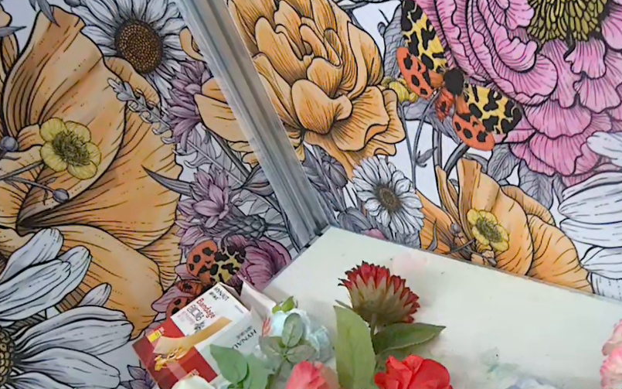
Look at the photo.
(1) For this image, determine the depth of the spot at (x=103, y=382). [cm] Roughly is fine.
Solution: 74 cm
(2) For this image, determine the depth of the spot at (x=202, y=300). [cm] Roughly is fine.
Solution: 73 cm
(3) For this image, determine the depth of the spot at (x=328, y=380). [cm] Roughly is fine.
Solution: 53 cm
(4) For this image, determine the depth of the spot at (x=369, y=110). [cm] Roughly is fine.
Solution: 67 cm
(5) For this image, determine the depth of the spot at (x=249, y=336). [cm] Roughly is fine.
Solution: 68 cm
